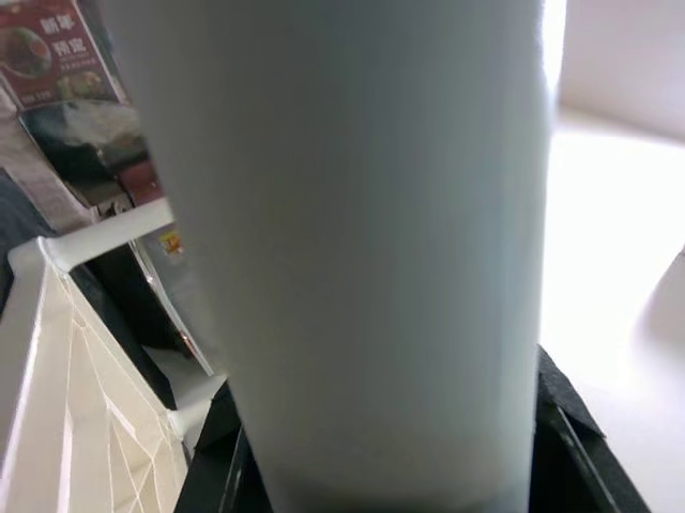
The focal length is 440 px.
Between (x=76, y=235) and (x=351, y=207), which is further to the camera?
(x=76, y=235)

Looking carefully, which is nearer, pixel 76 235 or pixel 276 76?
pixel 276 76

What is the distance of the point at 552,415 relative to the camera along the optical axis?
6.3 cm

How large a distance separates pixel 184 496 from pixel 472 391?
0.136 ft

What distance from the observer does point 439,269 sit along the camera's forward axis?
0.05 m

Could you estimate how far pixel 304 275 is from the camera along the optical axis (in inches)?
1.93

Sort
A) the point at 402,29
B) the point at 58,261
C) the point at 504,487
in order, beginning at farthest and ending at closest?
the point at 58,261, the point at 504,487, the point at 402,29

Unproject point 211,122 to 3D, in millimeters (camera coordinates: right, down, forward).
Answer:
(-15, -15, 48)

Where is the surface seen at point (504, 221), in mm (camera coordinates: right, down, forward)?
(18, -4, 49)

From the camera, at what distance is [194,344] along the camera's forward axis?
85.2 cm

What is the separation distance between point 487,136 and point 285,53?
22 millimetres

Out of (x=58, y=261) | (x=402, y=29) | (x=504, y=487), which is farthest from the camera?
(x=58, y=261)

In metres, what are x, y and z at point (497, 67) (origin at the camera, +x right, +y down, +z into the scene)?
(0.015, -0.019, 0.043)

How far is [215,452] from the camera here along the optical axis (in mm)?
65

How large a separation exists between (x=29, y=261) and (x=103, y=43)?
616mm

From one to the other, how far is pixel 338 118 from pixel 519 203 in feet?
0.07

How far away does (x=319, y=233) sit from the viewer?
0.05 metres

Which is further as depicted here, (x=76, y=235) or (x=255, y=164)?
(x=76, y=235)

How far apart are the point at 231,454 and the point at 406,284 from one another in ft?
0.12

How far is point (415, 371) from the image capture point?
52 mm

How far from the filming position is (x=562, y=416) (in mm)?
62

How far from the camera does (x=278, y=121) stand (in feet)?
0.14
